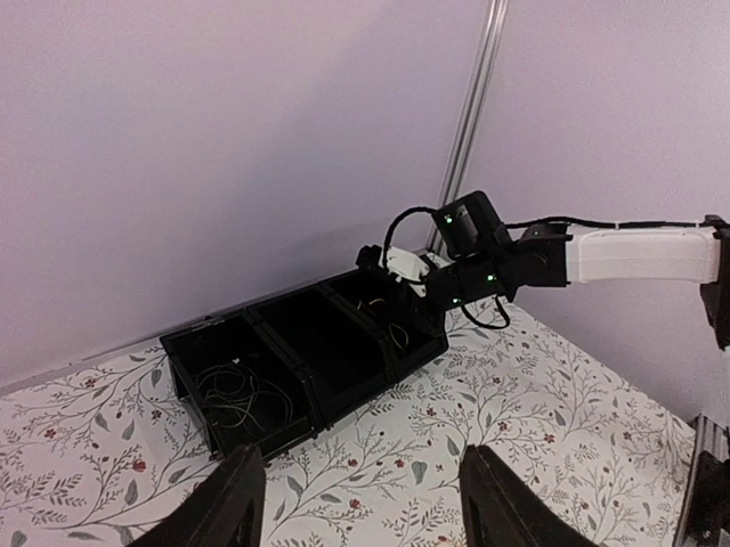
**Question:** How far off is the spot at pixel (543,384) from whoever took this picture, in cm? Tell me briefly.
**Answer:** Depth: 56.9 centimetres.

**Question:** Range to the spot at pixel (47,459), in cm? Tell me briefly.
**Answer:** 30.2 centimetres or so.

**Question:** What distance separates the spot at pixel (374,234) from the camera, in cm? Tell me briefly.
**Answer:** It's 78.4 centimetres away.

